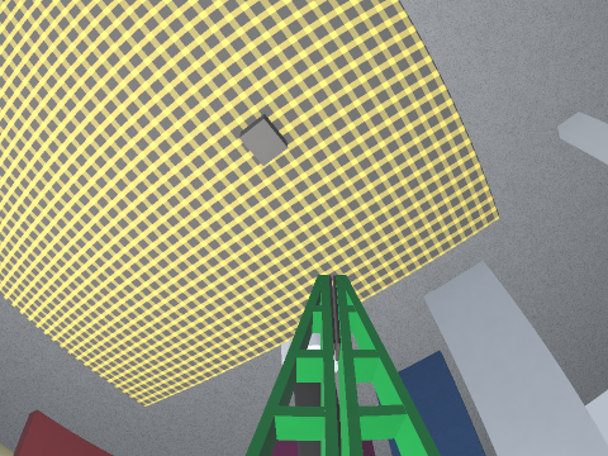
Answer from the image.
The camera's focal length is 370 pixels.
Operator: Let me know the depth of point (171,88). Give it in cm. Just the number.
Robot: 32.9
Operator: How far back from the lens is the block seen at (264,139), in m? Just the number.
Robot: 0.342
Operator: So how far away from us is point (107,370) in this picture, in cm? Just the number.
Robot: 53.0
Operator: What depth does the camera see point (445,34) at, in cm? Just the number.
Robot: 113.2
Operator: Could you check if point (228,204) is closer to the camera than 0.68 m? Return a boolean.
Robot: true
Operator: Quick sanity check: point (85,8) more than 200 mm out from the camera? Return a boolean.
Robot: true
